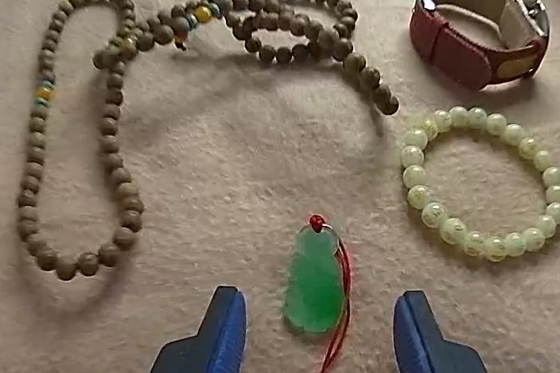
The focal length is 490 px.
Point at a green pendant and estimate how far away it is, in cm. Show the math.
Pixel: (309, 281)
Edges: (287, 276), (341, 281)
Size in the image = √((341 − 287)² + (281 − 276)²) = 54 px
Actual size ≈ 1.5 cm
Distance from the camera = focal length × actual size ÷ size in the image = 490 × 1.5 ÷ 54 = 13.6 cm
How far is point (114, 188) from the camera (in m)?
0.15
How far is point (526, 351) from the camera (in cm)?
13.1
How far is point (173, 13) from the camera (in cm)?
19.0
